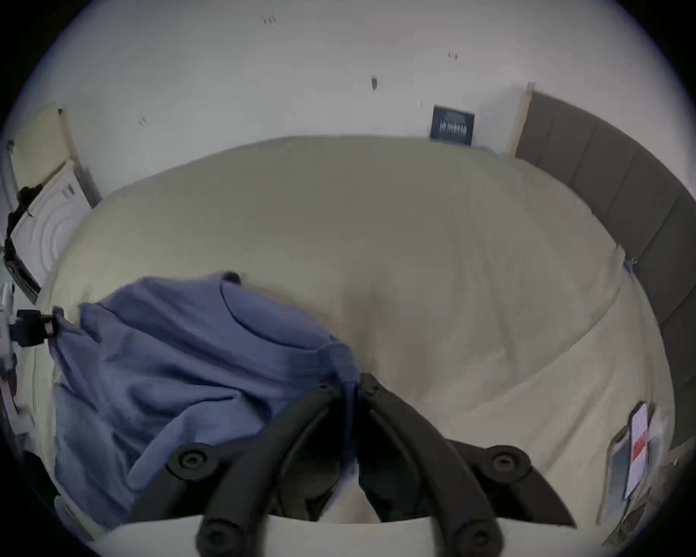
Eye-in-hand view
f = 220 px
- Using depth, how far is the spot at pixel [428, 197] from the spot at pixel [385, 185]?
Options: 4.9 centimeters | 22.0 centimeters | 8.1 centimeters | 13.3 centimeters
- 8.1 centimeters
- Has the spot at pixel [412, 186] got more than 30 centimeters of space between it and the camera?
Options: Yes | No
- Yes
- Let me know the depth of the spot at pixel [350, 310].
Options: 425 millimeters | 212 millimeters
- 212 millimeters
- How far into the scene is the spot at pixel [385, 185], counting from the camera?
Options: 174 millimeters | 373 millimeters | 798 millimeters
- 373 millimeters
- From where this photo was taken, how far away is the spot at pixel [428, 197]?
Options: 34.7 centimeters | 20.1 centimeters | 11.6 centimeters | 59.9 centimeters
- 34.7 centimeters
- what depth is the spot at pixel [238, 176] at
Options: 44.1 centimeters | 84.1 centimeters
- 44.1 centimeters
